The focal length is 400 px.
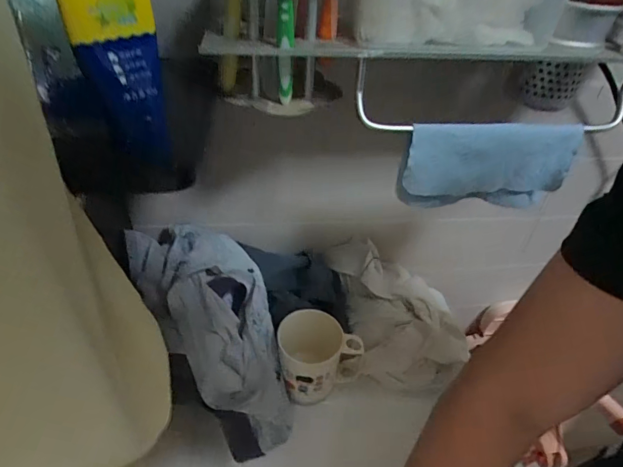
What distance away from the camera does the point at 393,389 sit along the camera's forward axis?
0.539m

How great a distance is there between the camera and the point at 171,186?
49.1cm

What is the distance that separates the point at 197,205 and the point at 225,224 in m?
0.048

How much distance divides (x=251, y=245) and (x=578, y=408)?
41.2cm

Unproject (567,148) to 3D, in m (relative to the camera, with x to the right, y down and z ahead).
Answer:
(0.235, -0.078, 0.362)

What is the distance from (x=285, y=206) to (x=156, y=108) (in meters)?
0.204

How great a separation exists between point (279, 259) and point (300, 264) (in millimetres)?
31

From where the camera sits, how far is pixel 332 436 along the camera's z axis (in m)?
0.547

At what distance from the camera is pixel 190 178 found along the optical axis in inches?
19.10

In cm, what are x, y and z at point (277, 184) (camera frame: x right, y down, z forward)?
(-4.4, -6.2, 50.3)

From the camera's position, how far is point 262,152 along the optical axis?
17.95 inches

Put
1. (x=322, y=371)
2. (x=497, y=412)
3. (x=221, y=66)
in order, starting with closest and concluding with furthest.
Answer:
(x=497, y=412)
(x=221, y=66)
(x=322, y=371)

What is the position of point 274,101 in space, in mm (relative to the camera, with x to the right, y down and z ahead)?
(-33, -118, 354)

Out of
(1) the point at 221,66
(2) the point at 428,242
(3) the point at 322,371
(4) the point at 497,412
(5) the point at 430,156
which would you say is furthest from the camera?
(2) the point at 428,242

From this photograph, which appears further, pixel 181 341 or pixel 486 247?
pixel 486 247

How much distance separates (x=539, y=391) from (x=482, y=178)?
0.192 meters

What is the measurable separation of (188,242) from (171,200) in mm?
58

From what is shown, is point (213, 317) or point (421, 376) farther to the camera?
point (421, 376)

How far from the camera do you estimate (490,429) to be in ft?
0.983

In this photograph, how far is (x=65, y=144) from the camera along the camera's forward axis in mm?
424

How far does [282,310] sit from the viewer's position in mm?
545

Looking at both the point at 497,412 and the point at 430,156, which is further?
the point at 430,156

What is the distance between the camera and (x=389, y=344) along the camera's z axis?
526 mm
